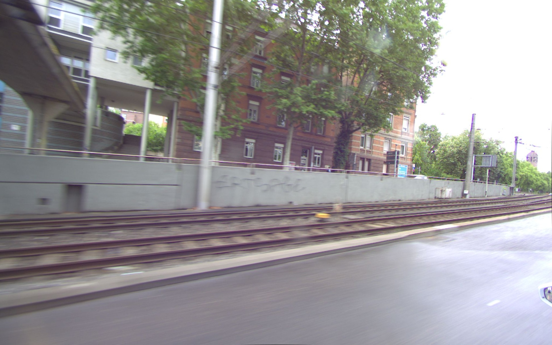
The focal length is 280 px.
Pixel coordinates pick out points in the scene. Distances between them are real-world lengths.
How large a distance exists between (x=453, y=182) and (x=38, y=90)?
32943 mm

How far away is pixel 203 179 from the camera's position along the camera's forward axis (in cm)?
1189

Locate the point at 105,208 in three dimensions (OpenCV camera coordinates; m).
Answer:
(-6.35, 1.19, 10.44)

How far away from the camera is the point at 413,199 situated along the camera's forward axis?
1841 centimetres

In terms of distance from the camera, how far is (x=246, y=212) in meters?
11.4

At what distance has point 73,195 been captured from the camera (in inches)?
399

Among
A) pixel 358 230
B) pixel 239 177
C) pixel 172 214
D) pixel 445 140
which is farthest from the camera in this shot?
pixel 445 140

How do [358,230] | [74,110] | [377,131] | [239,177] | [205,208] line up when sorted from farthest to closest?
[377,131], [74,110], [239,177], [205,208], [358,230]

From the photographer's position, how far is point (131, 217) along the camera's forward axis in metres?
9.17

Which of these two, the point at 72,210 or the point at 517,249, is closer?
the point at 517,249

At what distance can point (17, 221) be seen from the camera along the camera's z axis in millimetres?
7757

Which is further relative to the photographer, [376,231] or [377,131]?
[377,131]

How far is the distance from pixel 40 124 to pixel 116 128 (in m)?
9.90

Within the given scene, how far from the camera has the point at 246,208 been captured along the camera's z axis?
1153 cm

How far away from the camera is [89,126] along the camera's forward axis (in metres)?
25.2

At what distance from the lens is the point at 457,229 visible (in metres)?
8.03

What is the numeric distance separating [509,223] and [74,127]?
2956 centimetres

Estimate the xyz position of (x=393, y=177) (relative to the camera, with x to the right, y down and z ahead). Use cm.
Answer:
(818, 21, 2003)

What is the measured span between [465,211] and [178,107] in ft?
77.9

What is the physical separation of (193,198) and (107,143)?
1975 centimetres

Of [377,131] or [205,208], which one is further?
[377,131]

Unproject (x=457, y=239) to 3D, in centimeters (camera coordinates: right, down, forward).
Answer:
(428, 150, 674)

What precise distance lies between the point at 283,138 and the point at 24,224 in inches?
1000
